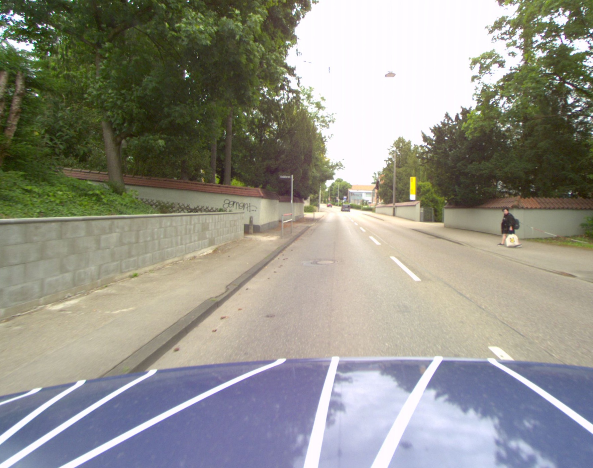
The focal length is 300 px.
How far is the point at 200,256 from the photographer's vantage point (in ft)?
31.2

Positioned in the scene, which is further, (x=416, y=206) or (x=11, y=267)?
(x=416, y=206)

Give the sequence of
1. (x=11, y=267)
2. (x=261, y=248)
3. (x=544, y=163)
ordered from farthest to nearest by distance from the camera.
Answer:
(x=544, y=163)
(x=261, y=248)
(x=11, y=267)

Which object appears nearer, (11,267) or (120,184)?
(11,267)

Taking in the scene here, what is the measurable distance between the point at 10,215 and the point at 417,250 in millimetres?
10671

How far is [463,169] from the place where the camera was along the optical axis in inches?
621

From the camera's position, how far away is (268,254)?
10141mm

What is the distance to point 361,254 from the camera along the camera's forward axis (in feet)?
33.6

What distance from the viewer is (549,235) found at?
11.4 m

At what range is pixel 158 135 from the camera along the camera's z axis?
40.2 ft

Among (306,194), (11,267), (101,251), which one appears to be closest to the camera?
(11,267)

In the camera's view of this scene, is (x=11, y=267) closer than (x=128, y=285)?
Yes

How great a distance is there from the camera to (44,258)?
186 inches

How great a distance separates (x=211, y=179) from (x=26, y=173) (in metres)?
11.2

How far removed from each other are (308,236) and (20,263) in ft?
43.4

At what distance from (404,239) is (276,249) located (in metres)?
6.83

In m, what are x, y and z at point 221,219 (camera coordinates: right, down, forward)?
(-2.48, -0.55, 11.11)

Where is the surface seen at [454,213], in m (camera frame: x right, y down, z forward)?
(11.37, -1.48, 20.37)

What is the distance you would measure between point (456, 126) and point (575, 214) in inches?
319

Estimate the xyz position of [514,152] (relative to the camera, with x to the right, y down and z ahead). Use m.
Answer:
(12.89, -4.74, 15.97)

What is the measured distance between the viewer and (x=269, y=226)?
17876 mm

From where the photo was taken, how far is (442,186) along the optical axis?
19.3 m

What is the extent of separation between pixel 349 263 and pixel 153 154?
718cm
